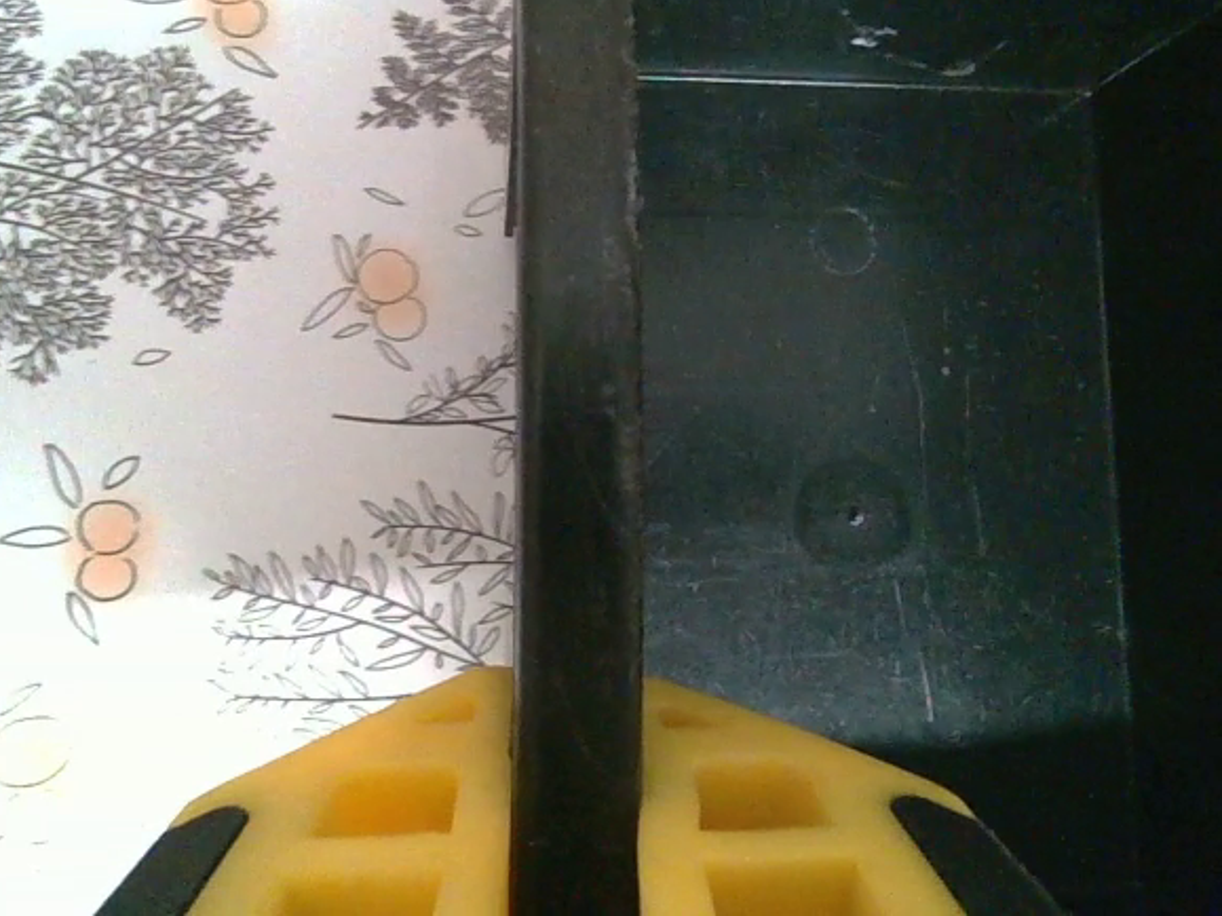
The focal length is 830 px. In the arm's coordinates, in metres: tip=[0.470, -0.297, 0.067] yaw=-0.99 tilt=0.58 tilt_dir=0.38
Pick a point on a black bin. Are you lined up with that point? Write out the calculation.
Black bin: at (864, 368)
Going straight down, the gripper lands at: (569, 711)
Offset right in the picture ≈ 0.056 m
Offset up in the picture ≈ 0.046 m
Picture right, in the arm's axes = (cos(yaw), sin(yaw)) = (cos(-0.99), sin(-0.99)) = (0.549, -0.836)
Picture up, in the arm's axes = (-sin(yaw), cos(yaw)) = (0.836, 0.549)
Move = offset right · picture right + offset up · picture up = 0.056 · (0.549, -0.836) + 0.046 · (0.836, 0.549) = (0.069, -0.022) m
New position = tip + move = (0.470, -0.297) + (0.069, -0.022) = (0.539, -0.319) m
Distance to move = √(0.069² + (-0.022)²) = 0.072 m
Lined up (within 0.02 m)? 0.072 ≥ 0.02, so no
